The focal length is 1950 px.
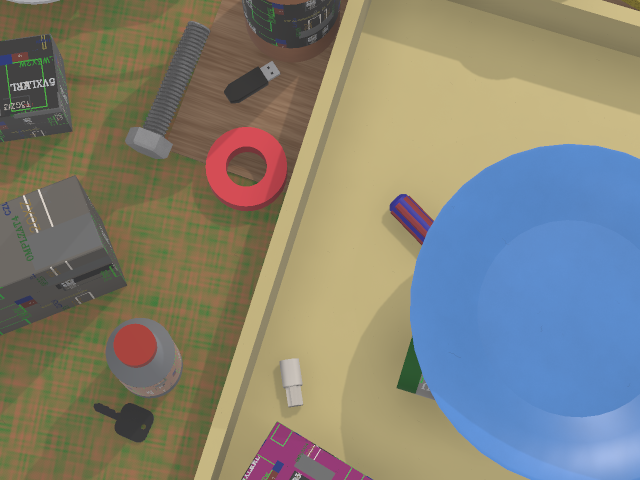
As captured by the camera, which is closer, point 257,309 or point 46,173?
point 257,309

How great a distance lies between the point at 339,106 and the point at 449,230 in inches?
6.63

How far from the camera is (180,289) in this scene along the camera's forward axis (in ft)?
4.979

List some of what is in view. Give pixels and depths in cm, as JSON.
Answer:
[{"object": "plug", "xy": [251, 83], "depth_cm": 153.5}]

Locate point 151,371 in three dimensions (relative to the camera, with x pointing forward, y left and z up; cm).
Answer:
(140.6, 12.1, -9.5)

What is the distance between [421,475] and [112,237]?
0.994ft

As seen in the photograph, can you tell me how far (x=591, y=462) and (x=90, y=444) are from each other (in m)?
0.382

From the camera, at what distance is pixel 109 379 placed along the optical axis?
1.505m

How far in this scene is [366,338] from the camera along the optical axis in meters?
1.504

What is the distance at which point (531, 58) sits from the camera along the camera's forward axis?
1545mm

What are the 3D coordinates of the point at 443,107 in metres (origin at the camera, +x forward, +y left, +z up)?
(1.538, -0.097, 0.104)

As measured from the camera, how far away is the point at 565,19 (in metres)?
1.511

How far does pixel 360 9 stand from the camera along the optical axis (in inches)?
58.22

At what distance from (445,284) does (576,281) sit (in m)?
0.102

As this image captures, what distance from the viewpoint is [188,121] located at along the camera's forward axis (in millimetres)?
1541

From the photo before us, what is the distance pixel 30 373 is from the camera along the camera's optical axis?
150.6cm

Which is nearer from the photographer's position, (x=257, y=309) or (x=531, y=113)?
(x=257, y=309)
